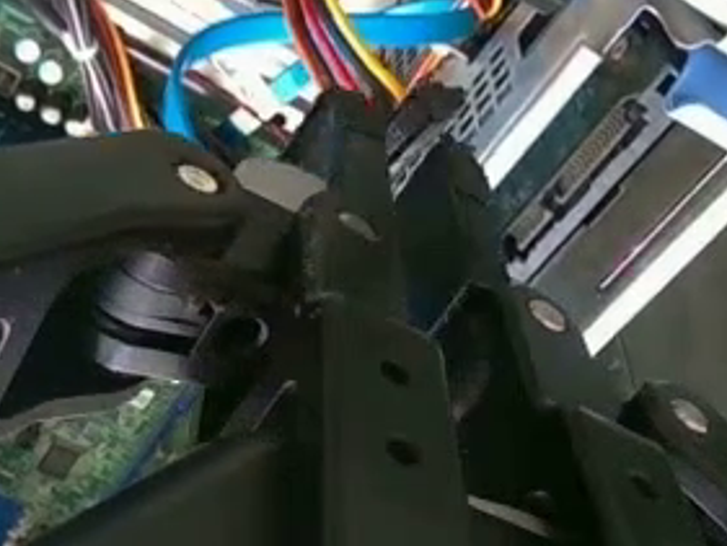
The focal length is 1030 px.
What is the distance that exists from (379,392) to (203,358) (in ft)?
0.094

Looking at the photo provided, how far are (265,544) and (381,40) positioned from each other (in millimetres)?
165

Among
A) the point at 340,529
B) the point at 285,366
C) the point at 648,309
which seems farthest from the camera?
the point at 648,309

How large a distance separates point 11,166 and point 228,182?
2.9 cm

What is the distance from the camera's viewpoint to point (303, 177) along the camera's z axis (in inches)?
5.08

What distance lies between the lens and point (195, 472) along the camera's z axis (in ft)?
0.263

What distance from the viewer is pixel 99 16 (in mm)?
268

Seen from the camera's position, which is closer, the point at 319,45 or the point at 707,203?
the point at 319,45

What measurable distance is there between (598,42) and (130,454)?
31.2cm

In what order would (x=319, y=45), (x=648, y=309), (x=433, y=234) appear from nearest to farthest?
(x=433, y=234)
(x=319, y=45)
(x=648, y=309)

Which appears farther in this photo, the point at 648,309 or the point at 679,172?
the point at 648,309

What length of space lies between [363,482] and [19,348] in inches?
1.47

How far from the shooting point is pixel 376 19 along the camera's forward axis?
0.736 feet

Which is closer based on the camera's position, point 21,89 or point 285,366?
point 285,366

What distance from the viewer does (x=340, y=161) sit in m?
0.139

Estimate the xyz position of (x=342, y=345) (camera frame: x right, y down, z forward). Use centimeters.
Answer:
(-0.2, 0.6, 9.2)

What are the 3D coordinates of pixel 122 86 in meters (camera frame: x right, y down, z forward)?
(-0.066, -0.051, 0.277)

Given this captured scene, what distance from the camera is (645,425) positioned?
11.5 cm

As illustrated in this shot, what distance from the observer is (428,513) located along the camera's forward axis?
7.7cm

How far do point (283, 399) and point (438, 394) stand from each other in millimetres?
14

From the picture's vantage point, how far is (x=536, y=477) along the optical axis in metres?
0.101

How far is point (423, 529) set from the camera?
2.97 inches

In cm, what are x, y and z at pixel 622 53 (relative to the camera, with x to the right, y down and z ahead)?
(4.9, -4.2, 19.5)
